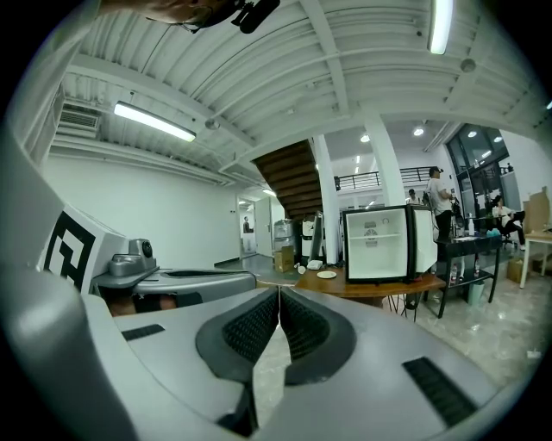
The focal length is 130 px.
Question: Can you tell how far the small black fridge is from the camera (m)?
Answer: 0.89m

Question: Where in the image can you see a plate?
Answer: (326, 274)

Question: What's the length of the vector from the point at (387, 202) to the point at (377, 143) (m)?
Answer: 0.95m

